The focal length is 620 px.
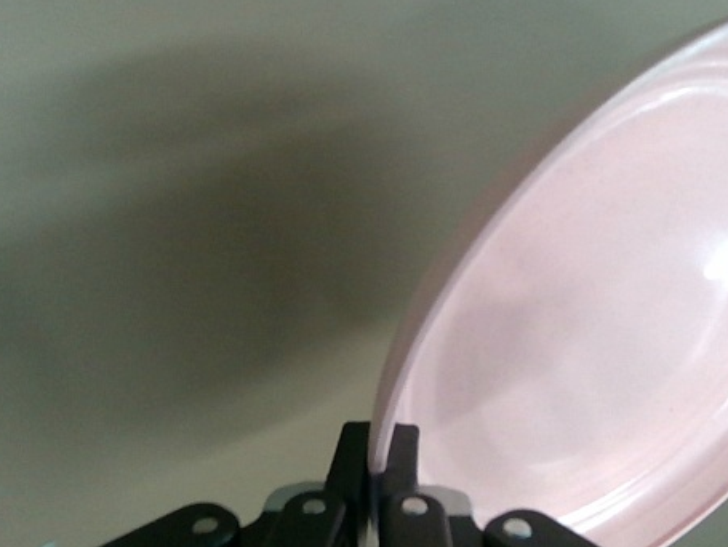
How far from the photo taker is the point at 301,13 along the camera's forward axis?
0.864ft

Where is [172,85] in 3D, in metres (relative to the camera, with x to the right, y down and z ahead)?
(-0.078, -0.077, 0.257)

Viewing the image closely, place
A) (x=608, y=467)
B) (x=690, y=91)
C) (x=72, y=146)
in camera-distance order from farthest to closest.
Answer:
(x=72, y=146), (x=608, y=467), (x=690, y=91)

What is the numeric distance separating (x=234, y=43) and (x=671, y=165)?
179 mm

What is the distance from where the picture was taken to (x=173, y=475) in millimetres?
345

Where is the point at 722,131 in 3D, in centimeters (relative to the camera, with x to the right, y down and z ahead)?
(10.5, -4.1, 17.1)

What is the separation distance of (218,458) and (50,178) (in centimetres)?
17.6

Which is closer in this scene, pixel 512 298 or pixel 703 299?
pixel 512 298

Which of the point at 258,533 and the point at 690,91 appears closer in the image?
the point at 258,533

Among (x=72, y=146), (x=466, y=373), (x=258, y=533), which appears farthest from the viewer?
(x=72, y=146)

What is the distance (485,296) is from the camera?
0.173m

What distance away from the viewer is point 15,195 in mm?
253

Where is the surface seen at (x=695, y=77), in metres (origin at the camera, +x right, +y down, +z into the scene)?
(0.088, -0.052, 0.155)

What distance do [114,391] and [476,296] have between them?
20.9 centimetres

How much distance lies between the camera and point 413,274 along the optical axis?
0.351m

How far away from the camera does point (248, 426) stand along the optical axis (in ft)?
1.153

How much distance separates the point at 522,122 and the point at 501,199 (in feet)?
0.748

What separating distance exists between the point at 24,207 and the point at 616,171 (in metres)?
0.223

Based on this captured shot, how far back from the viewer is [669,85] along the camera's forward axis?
0.154 meters

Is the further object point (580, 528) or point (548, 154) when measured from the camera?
point (580, 528)

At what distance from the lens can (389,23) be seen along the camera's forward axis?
280 millimetres

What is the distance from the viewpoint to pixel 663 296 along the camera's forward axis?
20.1cm
